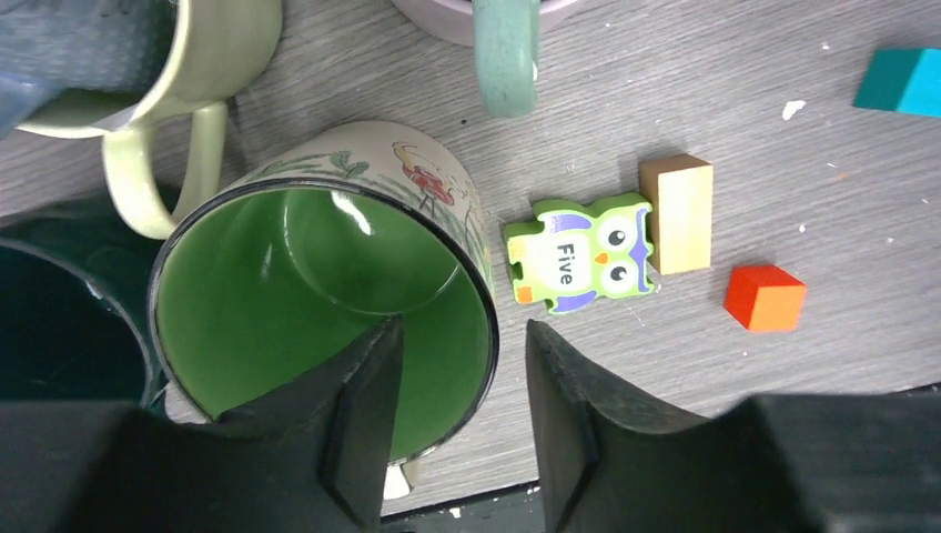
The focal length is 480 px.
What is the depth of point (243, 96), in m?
0.21
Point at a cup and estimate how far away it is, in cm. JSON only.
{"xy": [226, 30], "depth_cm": 14.9}
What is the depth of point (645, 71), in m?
0.21
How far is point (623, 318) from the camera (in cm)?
26.7
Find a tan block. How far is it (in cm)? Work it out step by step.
Position in the image: (675, 177)
Endpoints: (673, 157), (689, 270)
Apparent size = √((689 − 673)² + (270 − 157)²) = 114 px
Real size ≈ 5.4 cm
Distance = focal length × real size ÷ apparent size = 480 × 5.4 ÷ 114 = 22.7 cm
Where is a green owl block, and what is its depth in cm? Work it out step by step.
Position in the image: (579, 250)
Endpoints: (509, 261), (651, 248)
Apparent size = √((651 − 509)² + (261 − 248)²) = 143 px
Real size ≈ 6.8 cm
Distance = focal length × real size ÷ apparent size = 480 × 6.8 ÷ 143 = 22.8 cm
